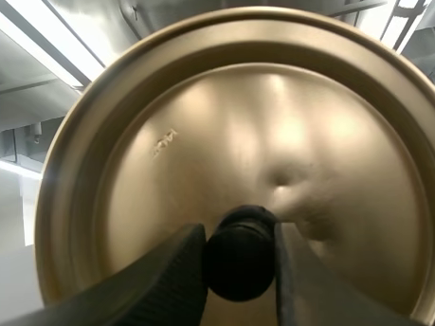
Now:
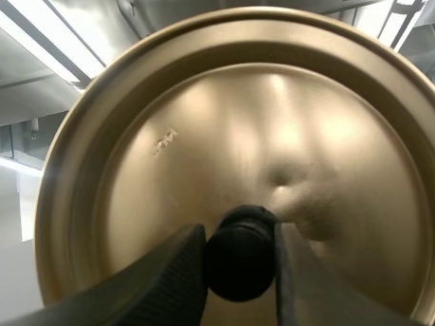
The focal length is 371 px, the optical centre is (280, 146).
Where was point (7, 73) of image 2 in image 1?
[10, 78]
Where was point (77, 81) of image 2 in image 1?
[80, 85]
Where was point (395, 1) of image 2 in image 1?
[397, 4]
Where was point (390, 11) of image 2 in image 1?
[392, 15]
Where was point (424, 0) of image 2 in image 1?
[425, 3]
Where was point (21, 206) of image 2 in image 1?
[24, 209]
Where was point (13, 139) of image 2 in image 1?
[16, 143]
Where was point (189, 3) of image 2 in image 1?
[191, 7]
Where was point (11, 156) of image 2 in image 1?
[14, 160]
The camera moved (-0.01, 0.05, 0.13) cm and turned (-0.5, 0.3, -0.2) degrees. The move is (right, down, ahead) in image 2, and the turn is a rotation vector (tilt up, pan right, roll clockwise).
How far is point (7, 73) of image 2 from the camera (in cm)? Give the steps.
In image 1: (10, 78)
Lens distortion: too large to triangulate
Depth: about 233.3 cm
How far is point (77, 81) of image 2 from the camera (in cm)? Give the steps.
In image 1: (80, 85)
Lens distortion: small
Corrected for the turn = (80, 85) rotated by (0.5, -0.3, 0.2) degrees = (77, 81)
Shift in x = 77 - 77 = 0 px, too small to triangulate
Depth: about 213.3 cm
